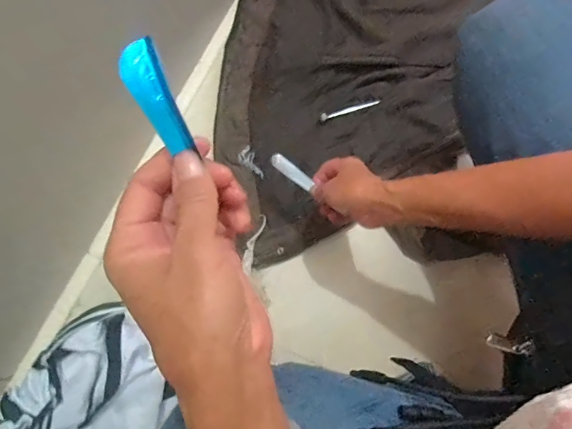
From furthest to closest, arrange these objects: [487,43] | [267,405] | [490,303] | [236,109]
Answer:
[236,109] > [490,303] > [487,43] > [267,405]

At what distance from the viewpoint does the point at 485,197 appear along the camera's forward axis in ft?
1.144

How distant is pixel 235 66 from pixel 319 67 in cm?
13.7

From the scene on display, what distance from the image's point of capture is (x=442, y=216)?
1.236 ft

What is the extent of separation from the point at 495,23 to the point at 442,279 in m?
0.345

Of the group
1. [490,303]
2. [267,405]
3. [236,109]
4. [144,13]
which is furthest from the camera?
[144,13]

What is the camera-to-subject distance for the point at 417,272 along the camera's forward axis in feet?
1.978

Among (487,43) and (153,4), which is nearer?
(487,43)

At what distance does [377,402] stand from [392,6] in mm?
628

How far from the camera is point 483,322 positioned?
1.879 feet

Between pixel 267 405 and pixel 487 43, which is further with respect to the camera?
pixel 487 43

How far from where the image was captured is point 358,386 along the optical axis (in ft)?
1.040

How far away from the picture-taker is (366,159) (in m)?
0.624

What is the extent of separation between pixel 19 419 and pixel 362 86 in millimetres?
669

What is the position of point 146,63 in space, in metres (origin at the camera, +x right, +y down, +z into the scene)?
(-0.069, -0.075, 0.204)

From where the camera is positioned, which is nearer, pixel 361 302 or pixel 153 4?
pixel 361 302

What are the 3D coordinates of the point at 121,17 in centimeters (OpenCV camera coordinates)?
(-46.8, -55.9, 116.4)

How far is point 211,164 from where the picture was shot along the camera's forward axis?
0.225 m

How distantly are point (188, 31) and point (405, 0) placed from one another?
0.798 metres

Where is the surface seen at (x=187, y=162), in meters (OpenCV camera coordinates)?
(-0.051, -0.027, 0.213)

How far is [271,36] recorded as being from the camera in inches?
26.87

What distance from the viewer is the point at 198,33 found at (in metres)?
1.281

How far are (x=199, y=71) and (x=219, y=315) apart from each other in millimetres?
593
